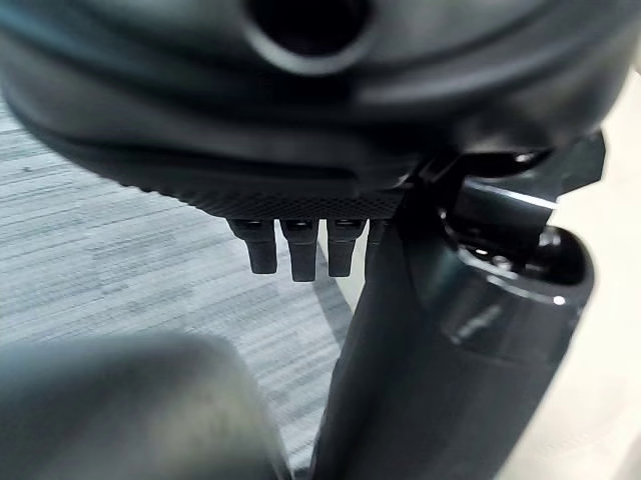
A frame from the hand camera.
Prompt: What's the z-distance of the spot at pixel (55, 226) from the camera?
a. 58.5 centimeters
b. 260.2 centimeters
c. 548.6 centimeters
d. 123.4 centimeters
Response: a. 58.5 centimeters

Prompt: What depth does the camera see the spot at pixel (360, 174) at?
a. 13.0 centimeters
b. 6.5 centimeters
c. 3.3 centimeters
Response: b. 6.5 centimeters

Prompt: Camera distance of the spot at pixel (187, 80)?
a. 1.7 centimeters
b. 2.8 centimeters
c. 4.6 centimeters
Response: c. 4.6 centimeters

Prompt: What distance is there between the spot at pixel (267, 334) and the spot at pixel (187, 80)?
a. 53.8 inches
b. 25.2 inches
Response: b. 25.2 inches

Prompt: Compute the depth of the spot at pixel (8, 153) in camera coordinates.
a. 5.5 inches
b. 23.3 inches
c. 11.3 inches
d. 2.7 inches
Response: b. 23.3 inches

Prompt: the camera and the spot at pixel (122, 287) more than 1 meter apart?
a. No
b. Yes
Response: a. No

